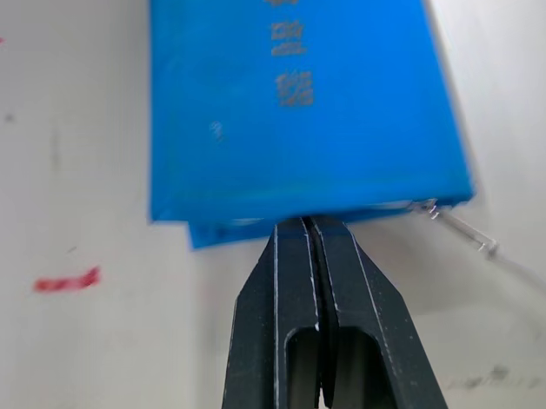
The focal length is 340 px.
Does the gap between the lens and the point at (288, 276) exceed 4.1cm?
yes
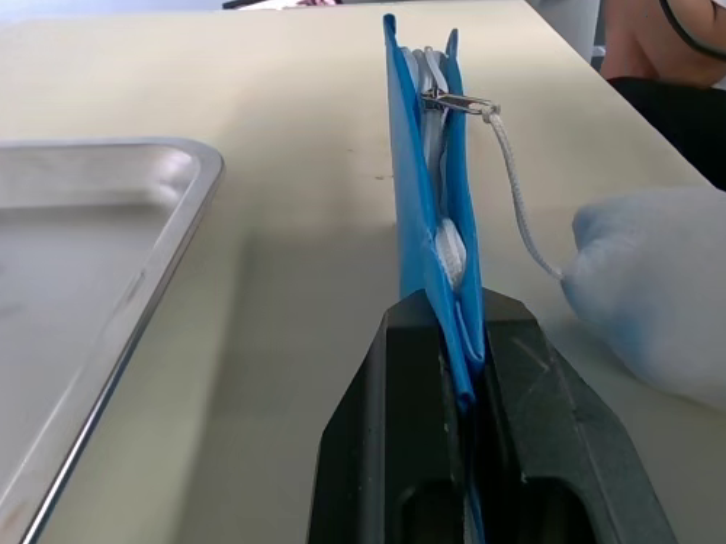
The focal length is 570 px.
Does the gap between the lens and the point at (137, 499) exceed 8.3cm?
yes
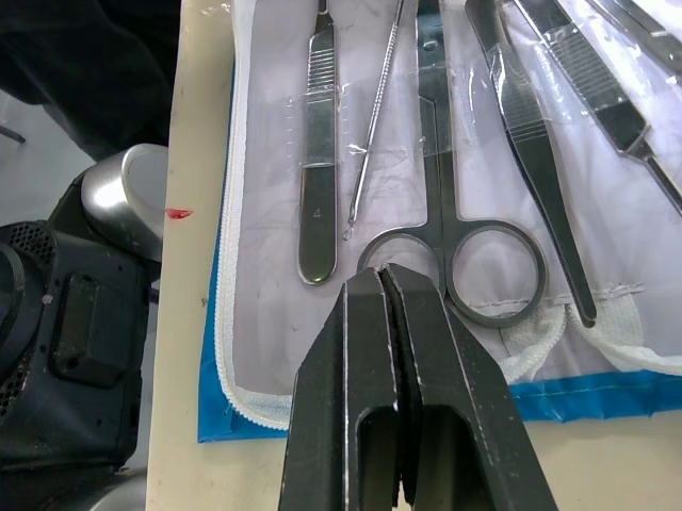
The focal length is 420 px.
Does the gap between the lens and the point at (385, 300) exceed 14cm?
no
